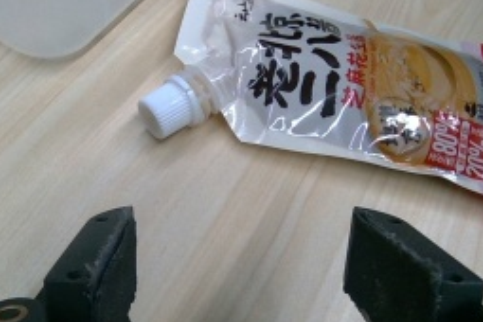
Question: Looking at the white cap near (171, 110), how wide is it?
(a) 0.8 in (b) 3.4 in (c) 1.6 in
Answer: (a) 0.8 in

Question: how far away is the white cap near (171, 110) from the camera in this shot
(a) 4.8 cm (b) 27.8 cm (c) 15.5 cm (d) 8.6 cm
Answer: (c) 15.5 cm

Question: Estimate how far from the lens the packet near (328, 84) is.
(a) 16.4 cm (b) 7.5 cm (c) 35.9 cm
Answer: (a) 16.4 cm

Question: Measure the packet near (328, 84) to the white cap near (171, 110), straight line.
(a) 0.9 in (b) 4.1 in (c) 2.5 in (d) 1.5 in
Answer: (c) 2.5 in

